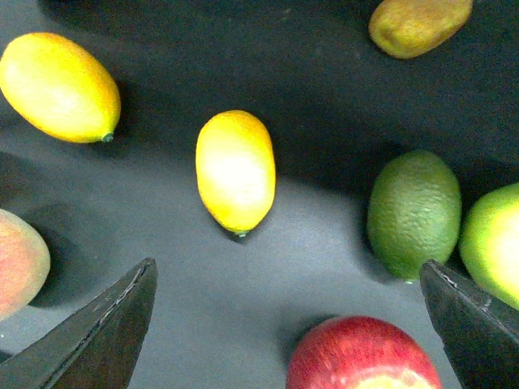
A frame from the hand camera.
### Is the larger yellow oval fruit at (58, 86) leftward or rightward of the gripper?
left

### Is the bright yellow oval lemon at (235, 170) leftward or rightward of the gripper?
left

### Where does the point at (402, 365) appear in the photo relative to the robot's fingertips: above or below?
In the photo, the point at (402, 365) is below the robot's fingertips.

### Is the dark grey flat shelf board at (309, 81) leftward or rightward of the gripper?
right

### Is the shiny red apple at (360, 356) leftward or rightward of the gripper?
right

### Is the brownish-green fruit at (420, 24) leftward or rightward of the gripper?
right

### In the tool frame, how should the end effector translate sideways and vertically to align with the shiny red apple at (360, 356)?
It's 1.8 inches right and 3.4 inches down in the gripper's frame.

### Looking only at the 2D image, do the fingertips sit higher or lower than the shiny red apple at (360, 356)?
In the 2D image, the fingertips appear higher than the shiny red apple at (360, 356).

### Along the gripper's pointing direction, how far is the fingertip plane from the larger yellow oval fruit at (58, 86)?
5.5 inches in the pointing direction.

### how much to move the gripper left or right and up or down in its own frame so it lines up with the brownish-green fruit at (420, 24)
Go 4.3 inches right and 2.5 inches up.

